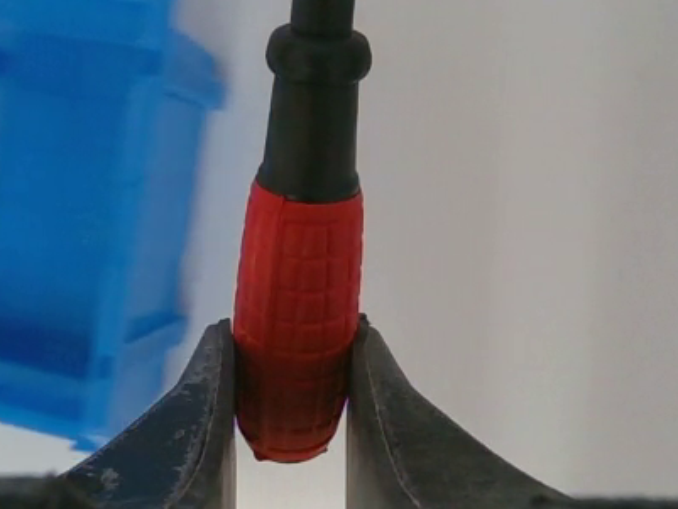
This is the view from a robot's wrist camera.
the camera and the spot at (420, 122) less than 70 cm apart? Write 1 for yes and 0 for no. 1
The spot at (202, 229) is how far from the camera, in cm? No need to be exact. 42 cm, roughly.
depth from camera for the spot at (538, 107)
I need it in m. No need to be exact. 0.40 m, roughly.
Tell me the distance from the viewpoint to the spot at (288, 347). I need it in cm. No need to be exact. It's roughly 12 cm from the lens.
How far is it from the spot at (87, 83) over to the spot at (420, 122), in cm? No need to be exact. Best guess: 20 cm.
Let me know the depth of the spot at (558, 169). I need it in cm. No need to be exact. Somewhere near 40 cm.
